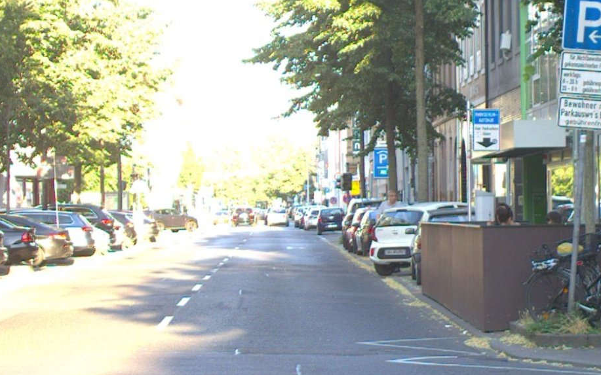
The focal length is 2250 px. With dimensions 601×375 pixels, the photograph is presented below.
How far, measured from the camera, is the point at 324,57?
6303cm

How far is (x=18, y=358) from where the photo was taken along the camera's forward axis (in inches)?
912

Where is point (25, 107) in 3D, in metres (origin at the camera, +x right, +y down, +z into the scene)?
(-6.42, -1.88, 52.53)

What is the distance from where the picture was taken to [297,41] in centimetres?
6319

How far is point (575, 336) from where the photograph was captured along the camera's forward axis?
23248mm

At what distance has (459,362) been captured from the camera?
22188 mm

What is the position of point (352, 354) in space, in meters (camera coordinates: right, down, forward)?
(0.55, 1.75, 23.65)

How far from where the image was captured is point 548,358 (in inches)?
898

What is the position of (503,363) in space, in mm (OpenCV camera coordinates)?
(2023, 1746, 22376)

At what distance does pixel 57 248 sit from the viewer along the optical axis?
5978cm

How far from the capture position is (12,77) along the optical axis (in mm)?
53380

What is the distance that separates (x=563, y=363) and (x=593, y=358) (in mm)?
691

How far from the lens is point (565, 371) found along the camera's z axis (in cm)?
2101
